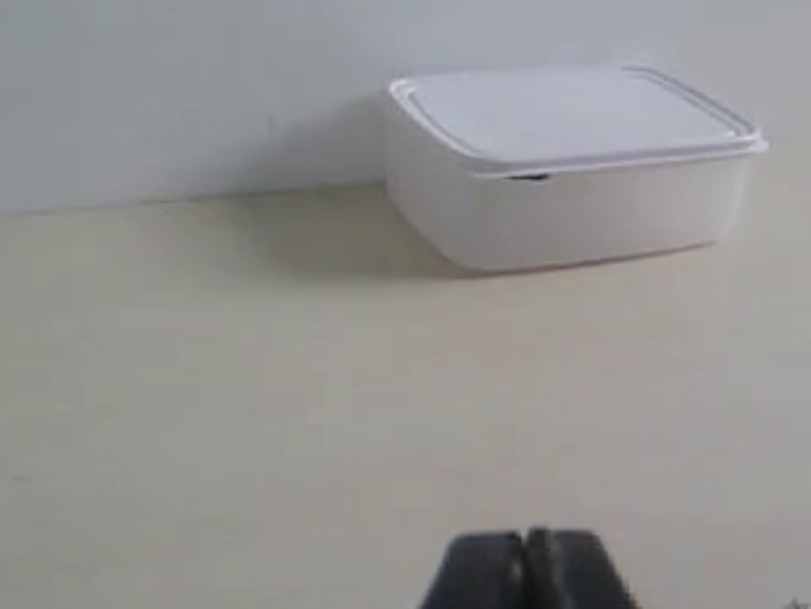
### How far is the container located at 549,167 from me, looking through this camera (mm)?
Estimated at 627 mm.

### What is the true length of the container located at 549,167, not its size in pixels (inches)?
Around 7.6 in, longest side.

